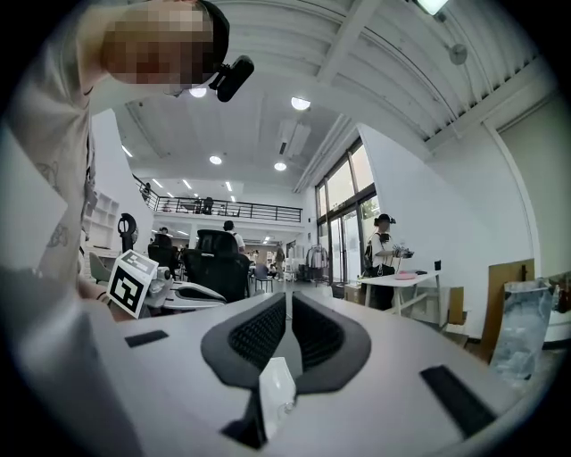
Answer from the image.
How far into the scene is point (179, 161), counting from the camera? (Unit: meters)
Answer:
5.104 m.
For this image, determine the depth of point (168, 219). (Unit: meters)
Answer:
4.922 m.
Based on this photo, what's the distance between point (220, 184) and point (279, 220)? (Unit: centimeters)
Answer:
355.1 cm.
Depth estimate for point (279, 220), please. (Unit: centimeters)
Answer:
633.1 cm.
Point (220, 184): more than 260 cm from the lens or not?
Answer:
Yes.
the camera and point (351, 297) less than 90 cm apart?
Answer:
No.
